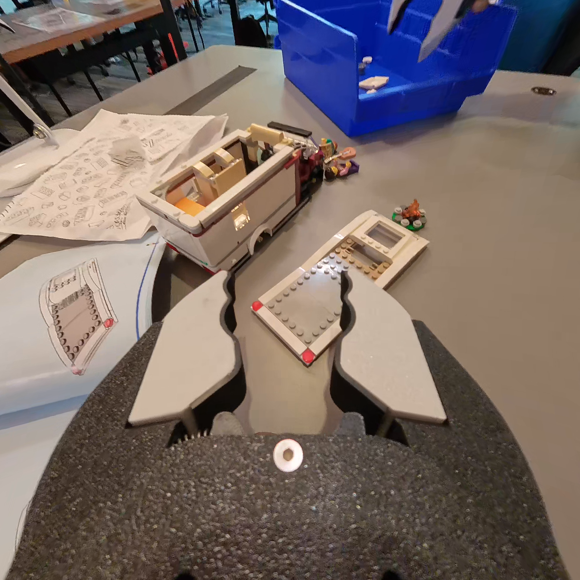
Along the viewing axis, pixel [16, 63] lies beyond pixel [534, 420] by 981 millimeters.
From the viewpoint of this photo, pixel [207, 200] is 219 millimeters away.
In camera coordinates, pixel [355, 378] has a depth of 70 millimeters.
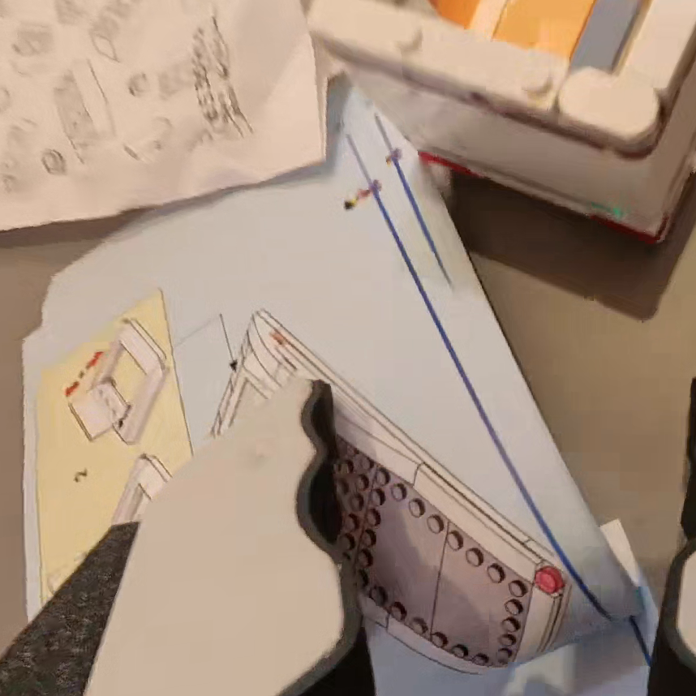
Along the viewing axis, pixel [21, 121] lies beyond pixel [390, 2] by 116 millimeters.
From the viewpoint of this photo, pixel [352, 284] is 161 millimeters away.
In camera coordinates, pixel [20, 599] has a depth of 233 millimeters.
